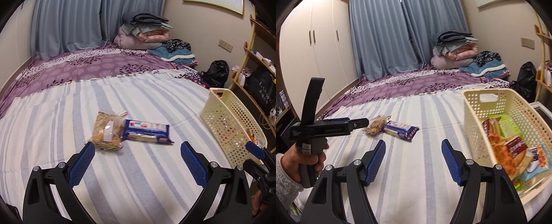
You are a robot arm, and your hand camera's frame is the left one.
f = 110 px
Measured point to point, the black backpack @ (216, 73) and the blue biscuit pack @ (147, 132) are 0.95 metres apart.
The striped sheet @ (138, 181) is at a depth of 0.17 metres.
The blue biscuit pack @ (147, 132) has a depth from the camera of 0.23 metres.
Between the black backpack @ (216, 73) and the spot at (159, 159), the object deeper in the scene is the black backpack @ (216, 73).
As far as I can tell, the spot at (206, 105) is 0.29 metres from the camera.
The image puts the spot at (174, 109) at a depth of 0.33 metres.
Out of the spot at (126, 201) and the spot at (164, 38), closest to the camera is the spot at (126, 201).
